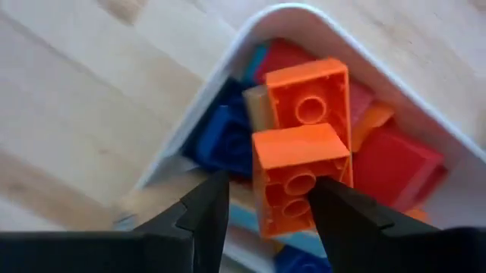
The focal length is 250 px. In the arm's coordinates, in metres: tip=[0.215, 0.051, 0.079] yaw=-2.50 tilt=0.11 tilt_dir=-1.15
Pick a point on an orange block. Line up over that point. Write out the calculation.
Orange block: at (295, 178)
Where the gripper would land: (271, 180)
Offset right in the image ≈ 0.007 m
Offset up in the image ≈ 0.008 m
Image right, in the arm's axes = (cos(yaw), sin(yaw)) = (cos(-2.50), sin(-2.50)) = (-0.801, -0.598)
Image up, in the arm's axes = (-sin(yaw), cos(yaw)) = (0.598, -0.801)
Move = offset right × image right + offset up × image up = 0.007 × (-0.801, -0.598) + 0.008 × (0.598, -0.801) = (-0.001, -0.011) m
Goal = tip + move = (0.215, 0.051) + (-0.001, -0.011) = (0.214, 0.040) m
Length of the move = √((-0.001)² + (-0.011)²) = 0.011 m
Already lined up (within 0.02 m)? 0.011 < 0.02, so yes
